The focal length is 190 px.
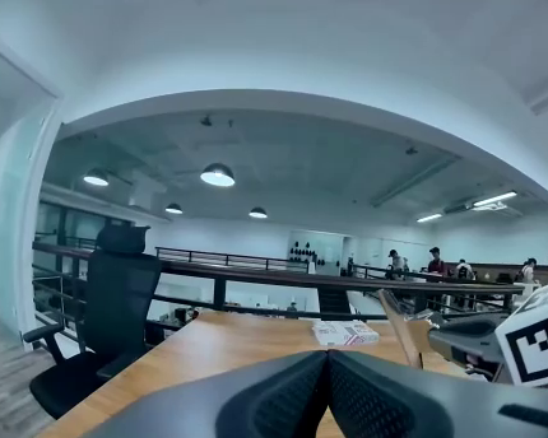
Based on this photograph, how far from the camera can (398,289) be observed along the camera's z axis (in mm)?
1005

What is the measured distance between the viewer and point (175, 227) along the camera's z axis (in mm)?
7963

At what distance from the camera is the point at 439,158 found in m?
3.65

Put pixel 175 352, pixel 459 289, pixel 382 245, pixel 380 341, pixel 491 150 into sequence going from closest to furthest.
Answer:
pixel 175 352, pixel 380 341, pixel 459 289, pixel 491 150, pixel 382 245

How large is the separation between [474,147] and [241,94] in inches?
81.57

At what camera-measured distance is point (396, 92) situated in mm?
1334

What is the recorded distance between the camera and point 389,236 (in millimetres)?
6356

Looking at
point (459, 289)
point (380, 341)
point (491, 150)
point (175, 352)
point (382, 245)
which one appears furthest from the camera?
point (382, 245)

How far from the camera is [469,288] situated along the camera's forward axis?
0.95m

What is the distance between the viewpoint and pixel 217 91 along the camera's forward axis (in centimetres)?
146.6

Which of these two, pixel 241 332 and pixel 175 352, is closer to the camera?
pixel 175 352

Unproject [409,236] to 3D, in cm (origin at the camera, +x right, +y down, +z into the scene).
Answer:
(504.5, 48.9, 608.0)

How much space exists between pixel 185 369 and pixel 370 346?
705mm

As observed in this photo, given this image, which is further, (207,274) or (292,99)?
(292,99)

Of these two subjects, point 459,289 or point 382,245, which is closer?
point 459,289

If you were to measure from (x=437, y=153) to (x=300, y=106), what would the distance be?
13.535ft

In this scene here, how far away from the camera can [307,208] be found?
282.20 inches

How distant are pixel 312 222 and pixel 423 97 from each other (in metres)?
5.93

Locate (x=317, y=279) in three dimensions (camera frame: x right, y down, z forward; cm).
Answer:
(24.8, 35.3, 107.0)

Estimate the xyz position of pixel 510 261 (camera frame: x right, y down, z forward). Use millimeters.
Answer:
(7027, 925, 2980)

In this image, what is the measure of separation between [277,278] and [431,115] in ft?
6.00

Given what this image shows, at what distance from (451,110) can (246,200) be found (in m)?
6.72

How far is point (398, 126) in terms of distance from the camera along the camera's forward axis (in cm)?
137.4
